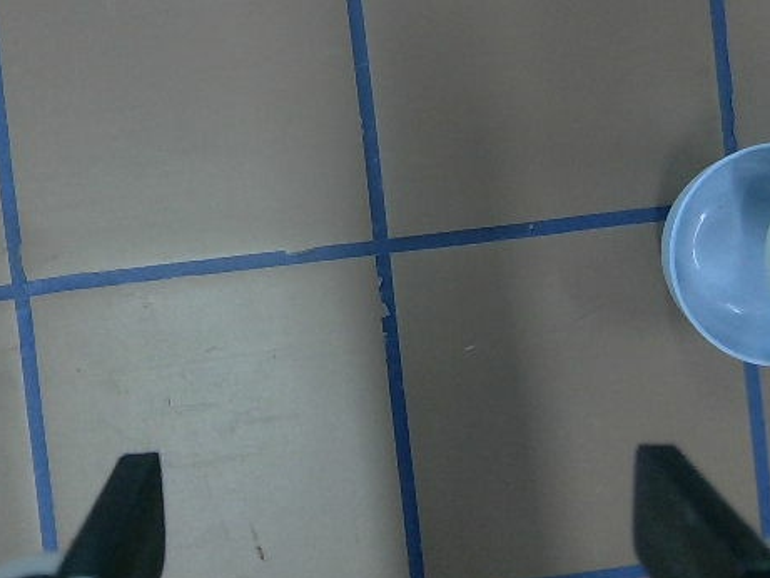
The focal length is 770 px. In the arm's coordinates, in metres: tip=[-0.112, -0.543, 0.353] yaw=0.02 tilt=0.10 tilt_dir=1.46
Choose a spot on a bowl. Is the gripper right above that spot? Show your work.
Bowl: at (717, 226)
Spot straight below the gripper: (345, 272)
Gap right in the picture ≈ 0.250 m
Gap up in the picture ≈ 0.028 m
Picture right, in the arm's axes = (cos(yaw), sin(yaw)) = (cos(0.02), sin(0.02)) = (1.000, 0.020)
Picture up, in the arm's axes = (-sin(yaw), cos(yaw)) = (-0.020, 1.000)
Move = gap right × picture right + gap up × picture up = 0.250 × (1.000, 0.020) + 0.028 × (-0.020, 1.000) = (0.249, 0.033) m
Goal = tip + move = (-0.112, -0.543) + (0.249, 0.033) = (0.137, -0.510) m
Distance to move = √(0.249² + 0.033²) = 0.251 m
Lined up (within 0.02 m)? 0.251 ≥ 0.02, so no
